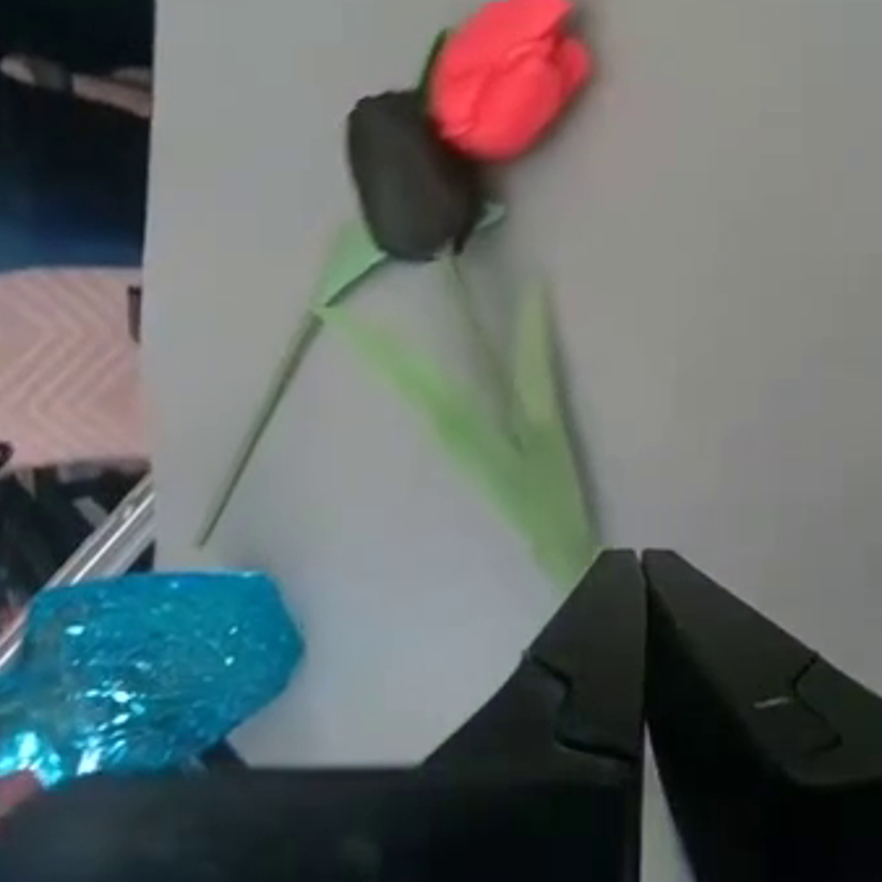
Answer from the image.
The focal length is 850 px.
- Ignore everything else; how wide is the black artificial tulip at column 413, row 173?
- roughly 0.030 m
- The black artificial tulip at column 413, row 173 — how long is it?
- roughly 0.044 m
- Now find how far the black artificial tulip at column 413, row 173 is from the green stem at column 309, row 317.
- roughly 0.112 m
